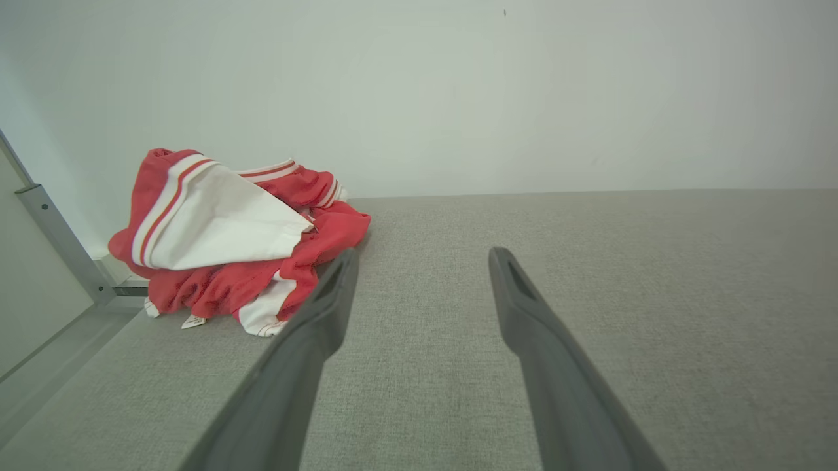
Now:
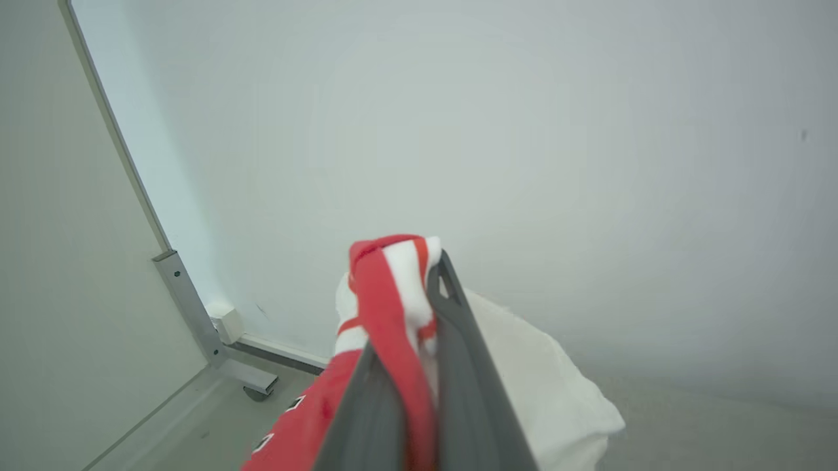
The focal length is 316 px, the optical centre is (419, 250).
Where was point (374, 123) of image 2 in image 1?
[214, 29]
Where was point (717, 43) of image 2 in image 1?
out of view
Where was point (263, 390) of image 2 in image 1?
hidden
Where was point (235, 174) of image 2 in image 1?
[91, 94]
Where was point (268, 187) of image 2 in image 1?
[126, 101]
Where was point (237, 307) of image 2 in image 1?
hidden
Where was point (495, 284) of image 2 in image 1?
[338, 156]
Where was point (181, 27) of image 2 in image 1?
out of view
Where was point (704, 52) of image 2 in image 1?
out of view
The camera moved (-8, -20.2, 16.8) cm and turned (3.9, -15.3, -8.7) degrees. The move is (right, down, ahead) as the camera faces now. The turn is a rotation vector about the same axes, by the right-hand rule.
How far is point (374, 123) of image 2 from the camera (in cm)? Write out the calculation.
Match in image 1: (214, 29)
Lens distortion: too large to triangulate
Depth by eye ≈ 44.4 cm
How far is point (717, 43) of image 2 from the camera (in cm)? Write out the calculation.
Match in image 1: out of view, so can't triangulate
Depth by eye ≈ 29.6 cm
